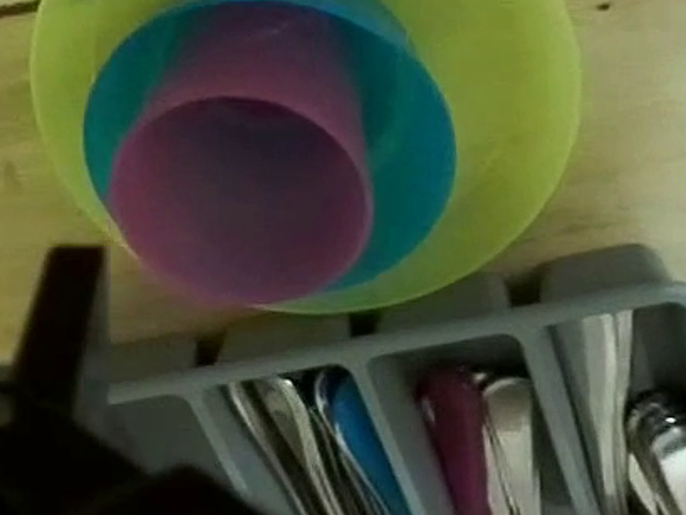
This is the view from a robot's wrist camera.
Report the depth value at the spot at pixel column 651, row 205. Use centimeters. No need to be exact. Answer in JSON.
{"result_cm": 46}
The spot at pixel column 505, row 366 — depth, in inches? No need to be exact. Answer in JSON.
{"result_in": 20}
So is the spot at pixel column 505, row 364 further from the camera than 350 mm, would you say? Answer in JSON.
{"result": true}
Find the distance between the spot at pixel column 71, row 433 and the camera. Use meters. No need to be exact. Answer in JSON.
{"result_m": 0.11}
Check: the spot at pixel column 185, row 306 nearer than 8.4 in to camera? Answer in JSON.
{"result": false}
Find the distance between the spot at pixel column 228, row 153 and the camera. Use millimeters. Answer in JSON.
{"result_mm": 409}
